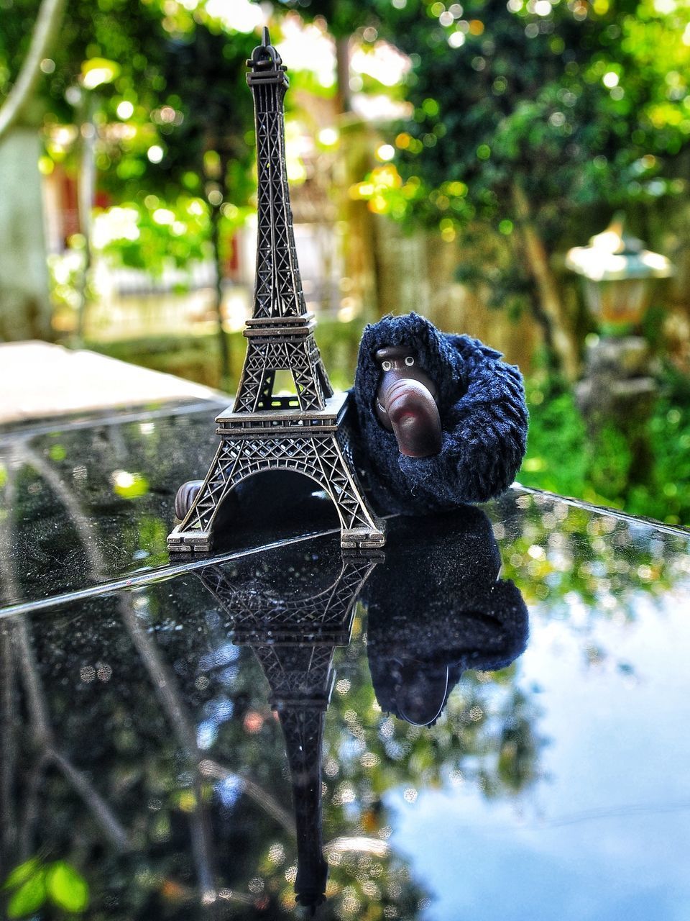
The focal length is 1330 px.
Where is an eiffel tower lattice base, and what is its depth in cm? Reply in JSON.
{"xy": [282, 452], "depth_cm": 38.0}
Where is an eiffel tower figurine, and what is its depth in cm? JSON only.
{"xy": [270, 352], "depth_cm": 38.9}
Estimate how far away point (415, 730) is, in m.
0.285
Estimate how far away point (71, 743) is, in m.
0.287
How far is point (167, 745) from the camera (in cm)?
28.4
